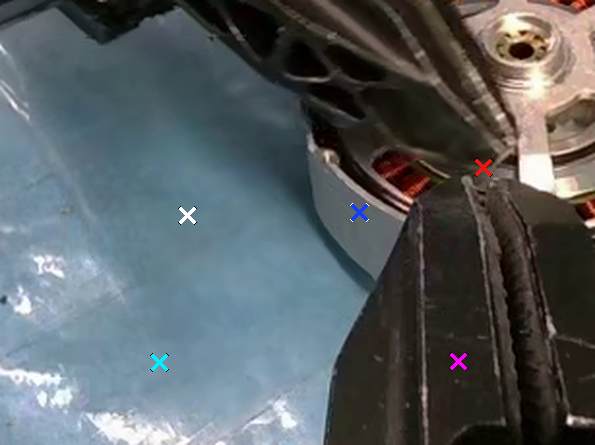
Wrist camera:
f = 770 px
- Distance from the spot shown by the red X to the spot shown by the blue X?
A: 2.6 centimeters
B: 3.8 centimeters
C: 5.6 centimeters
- A
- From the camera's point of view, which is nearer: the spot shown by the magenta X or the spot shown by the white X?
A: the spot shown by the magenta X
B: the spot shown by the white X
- A
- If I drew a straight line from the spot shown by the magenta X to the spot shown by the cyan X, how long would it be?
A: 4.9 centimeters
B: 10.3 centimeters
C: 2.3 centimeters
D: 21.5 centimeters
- B
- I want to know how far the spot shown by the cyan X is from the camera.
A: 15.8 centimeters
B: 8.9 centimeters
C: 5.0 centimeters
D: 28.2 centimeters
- A
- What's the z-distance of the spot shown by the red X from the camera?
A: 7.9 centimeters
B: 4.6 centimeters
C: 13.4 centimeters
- C
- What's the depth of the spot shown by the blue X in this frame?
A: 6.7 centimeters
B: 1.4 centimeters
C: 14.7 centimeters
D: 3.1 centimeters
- C
